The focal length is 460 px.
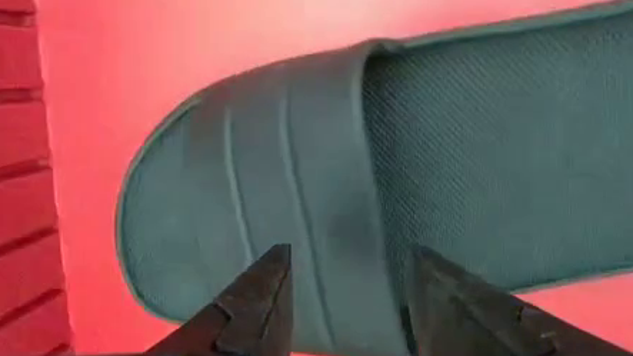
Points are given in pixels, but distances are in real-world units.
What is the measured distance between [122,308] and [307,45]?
0.156 meters

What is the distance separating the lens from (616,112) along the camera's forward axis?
0.148 meters

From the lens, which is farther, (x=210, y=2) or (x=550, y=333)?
(x=210, y=2)

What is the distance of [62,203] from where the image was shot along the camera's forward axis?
22.2 cm

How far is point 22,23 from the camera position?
20.1cm

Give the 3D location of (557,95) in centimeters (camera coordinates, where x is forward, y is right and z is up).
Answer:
(14.7, 7.6, 2.6)

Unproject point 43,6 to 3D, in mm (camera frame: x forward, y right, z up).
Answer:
(203, -122, 77)

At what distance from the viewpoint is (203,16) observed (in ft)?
0.603

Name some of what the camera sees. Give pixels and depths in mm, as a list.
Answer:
- slide (490,160): 154 mm

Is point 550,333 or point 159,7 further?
point 159,7

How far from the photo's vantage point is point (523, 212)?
0.522 feet

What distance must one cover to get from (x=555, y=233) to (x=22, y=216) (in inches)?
8.79

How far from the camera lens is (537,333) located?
64 millimetres

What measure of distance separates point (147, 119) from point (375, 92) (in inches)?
4.14

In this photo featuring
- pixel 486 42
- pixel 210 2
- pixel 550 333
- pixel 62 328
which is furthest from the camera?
pixel 62 328

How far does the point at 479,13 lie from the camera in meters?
0.158

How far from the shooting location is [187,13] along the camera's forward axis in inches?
7.30

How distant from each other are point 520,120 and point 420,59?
1.50 inches
